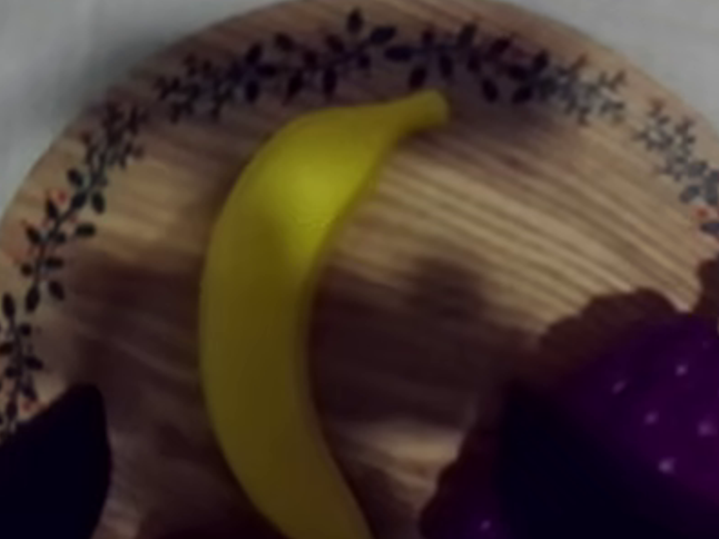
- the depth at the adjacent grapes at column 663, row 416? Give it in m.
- 0.174 m
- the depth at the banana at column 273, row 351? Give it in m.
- 0.194 m
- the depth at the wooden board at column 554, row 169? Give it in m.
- 0.214 m
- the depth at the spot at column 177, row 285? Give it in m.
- 0.223 m
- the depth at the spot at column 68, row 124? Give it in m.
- 0.230 m
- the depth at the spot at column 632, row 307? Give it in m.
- 0.217 m
